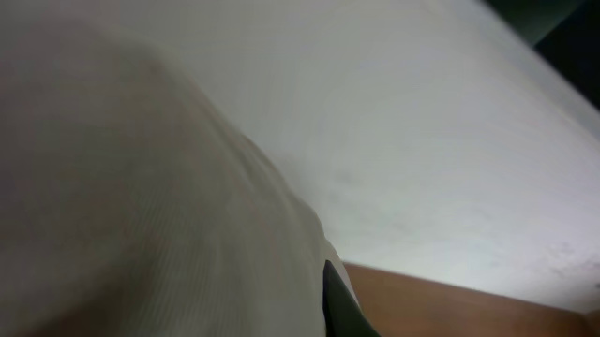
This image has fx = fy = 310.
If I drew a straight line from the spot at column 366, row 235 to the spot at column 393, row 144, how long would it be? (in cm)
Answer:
Roughly 18.2 cm.
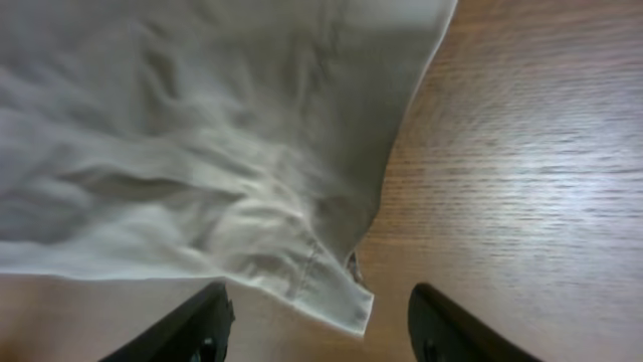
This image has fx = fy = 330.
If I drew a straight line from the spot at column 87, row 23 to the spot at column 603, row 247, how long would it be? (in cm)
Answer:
Roughly 19.8 cm.
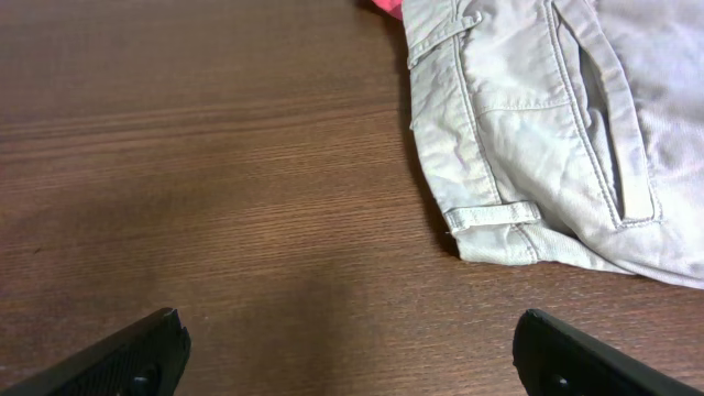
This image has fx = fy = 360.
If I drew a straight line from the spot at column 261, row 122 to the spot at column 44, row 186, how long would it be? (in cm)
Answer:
Roughly 14.6 cm.
